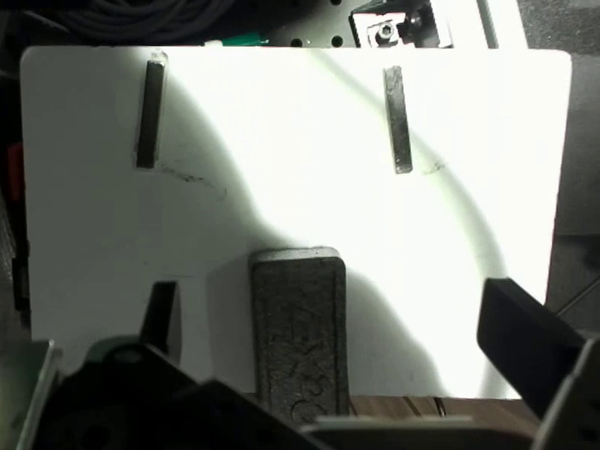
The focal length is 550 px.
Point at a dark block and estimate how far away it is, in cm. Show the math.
Position in the image: (299, 335)
Edge pixels: (253, 338), (345, 333)
Apparent span = √((345 − 253)² + (338 − 333)²) = 92 px
Real span ≈ 5.0 cm
Distance from the camera = focal length × real span ÷ apparent span = 550 × 5.0 ÷ 92 = 29.9 cm
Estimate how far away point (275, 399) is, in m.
0.31
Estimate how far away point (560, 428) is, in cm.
8.7
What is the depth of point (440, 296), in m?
0.32
